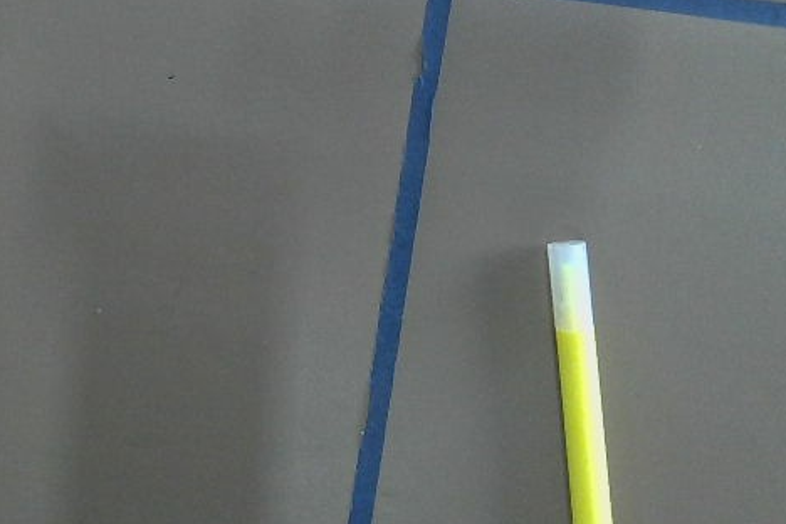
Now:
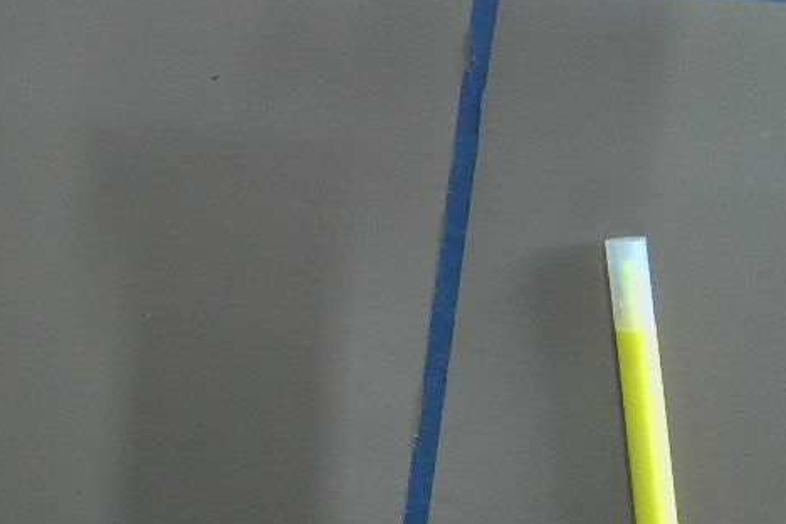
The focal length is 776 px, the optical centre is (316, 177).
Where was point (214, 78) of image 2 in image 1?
[170, 77]
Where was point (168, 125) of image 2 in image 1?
[124, 123]
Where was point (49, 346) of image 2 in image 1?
out of view
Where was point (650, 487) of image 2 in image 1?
[587, 484]
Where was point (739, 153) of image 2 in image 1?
[676, 163]
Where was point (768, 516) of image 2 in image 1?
[697, 512]
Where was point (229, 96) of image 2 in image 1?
[185, 96]
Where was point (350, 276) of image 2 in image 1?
[301, 275]
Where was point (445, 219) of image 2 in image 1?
[395, 221]
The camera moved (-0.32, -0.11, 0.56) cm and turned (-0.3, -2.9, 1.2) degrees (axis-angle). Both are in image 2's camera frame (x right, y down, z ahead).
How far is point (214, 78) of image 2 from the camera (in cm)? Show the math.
Match in image 1: (170, 77)
Lens distortion: small
With the camera's turn undone = (170, 77) rotated by (0.3, 2.9, -1.2) degrees = (208, 76)
Parallax in x = 208 - 214 = -6 px, too small to triangulate
Estimated depth ≈ 33.4 cm
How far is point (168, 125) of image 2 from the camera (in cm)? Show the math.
Match in image 1: (124, 123)
Lens distortion: small
With the camera's turn undone = (124, 123) rotated by (0.3, 2.9, -1.2) degrees = (164, 123)
Parallax in x = 164 - 168 = -4 px, too small to triangulate
Estimated depth ≈ 33.7 cm
